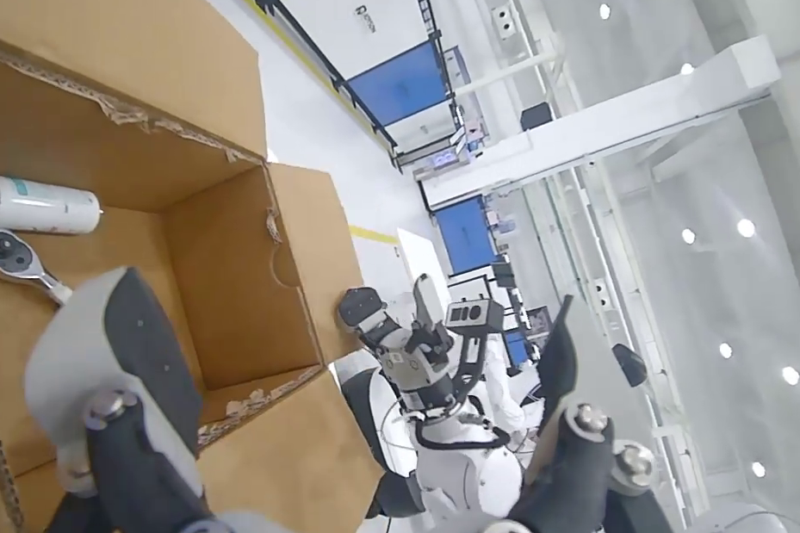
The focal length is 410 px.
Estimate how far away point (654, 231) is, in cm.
586.2
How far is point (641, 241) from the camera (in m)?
5.905
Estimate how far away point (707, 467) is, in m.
5.580
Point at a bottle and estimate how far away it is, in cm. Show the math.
Pixel: (22, 204)
Opposite edges: (18, 230), (23, 179)
Apparent size = √((23 − 18)² + (230 − 179)²) = 51 px
Real size ≈ 3.9 cm
Distance from the camera = focal length × real size ÷ apparent size = 410 × 3.9 ÷ 51 = 31.4 cm
